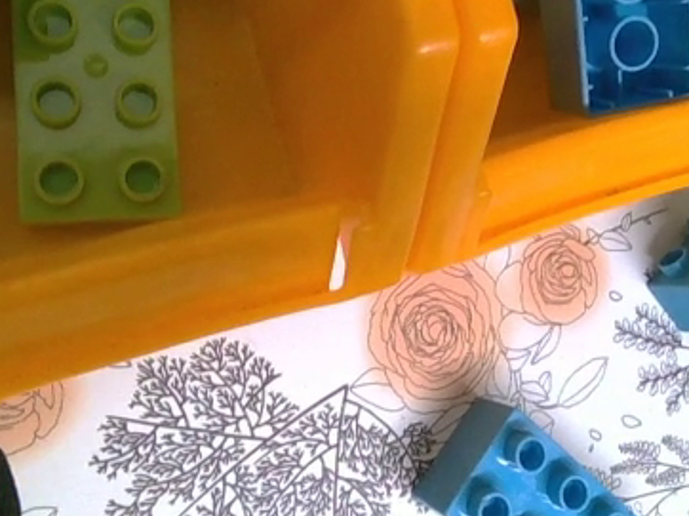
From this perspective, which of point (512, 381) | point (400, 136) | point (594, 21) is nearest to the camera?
point (400, 136)

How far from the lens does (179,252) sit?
134 millimetres

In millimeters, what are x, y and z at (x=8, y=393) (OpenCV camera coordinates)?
(-61, 24, 136)

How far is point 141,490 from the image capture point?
173 millimetres

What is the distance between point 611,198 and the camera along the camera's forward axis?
17.9cm

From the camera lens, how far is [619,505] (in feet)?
0.632

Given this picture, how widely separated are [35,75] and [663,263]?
17.7 cm

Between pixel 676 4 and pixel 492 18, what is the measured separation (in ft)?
0.266

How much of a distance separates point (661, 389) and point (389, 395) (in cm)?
8.9

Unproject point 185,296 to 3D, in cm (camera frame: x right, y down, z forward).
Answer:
(-3.0, 0.7, 14.1)

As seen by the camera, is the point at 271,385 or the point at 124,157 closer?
the point at 124,157

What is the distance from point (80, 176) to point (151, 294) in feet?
0.097

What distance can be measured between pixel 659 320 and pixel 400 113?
0.140 m

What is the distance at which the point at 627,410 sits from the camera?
0.718 feet

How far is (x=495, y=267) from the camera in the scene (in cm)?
20.6

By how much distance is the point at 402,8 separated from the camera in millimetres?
113

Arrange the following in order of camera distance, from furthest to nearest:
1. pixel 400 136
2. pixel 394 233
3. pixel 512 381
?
pixel 512 381 > pixel 394 233 > pixel 400 136

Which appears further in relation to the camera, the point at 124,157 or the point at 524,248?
the point at 524,248

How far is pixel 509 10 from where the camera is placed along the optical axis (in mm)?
117

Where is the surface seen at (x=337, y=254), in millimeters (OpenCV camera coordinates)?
(-1, -1, 148)

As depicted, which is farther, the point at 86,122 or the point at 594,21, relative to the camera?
the point at 594,21

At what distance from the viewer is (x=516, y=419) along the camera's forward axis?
0.185 meters

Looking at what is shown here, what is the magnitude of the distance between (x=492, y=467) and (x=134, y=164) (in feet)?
0.359
